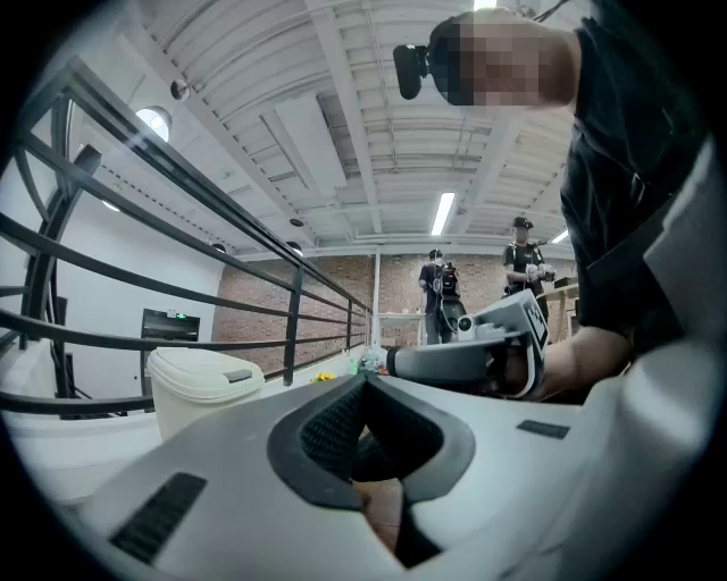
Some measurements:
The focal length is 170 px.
How far back from the lens is the surface at (x=364, y=287) (metres)?
Answer: The z-distance from the camera to the surface at (x=364, y=287) is 4.52 m.
What is the depth value of the surface at (x=422, y=148) (metres)?
Answer: The depth of the surface at (x=422, y=148) is 2.19 m.
What's the range from the camera to the surface at (x=290, y=338) (metres)?
Answer: Seen from the camera, the surface at (x=290, y=338) lies at a depth of 1.12 m.
